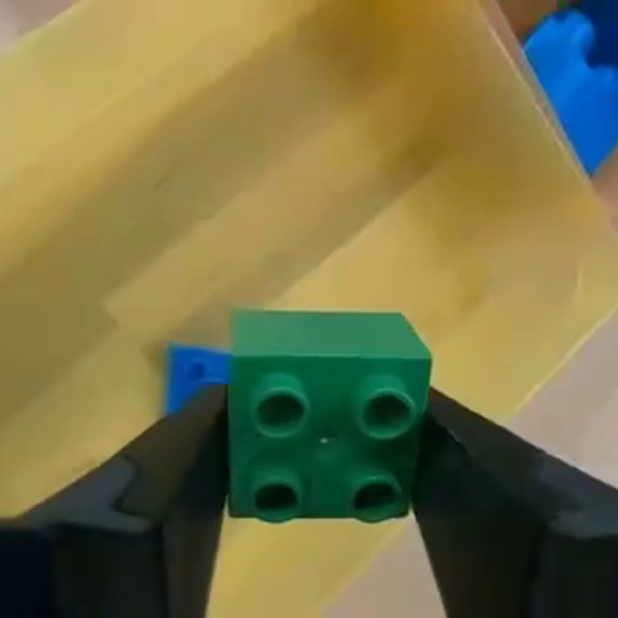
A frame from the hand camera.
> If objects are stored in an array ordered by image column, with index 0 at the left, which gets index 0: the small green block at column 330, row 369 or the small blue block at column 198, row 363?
the small blue block
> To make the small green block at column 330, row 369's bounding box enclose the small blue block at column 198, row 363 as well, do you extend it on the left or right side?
left
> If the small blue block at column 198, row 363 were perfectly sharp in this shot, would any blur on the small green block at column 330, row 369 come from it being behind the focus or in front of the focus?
in front of the focus
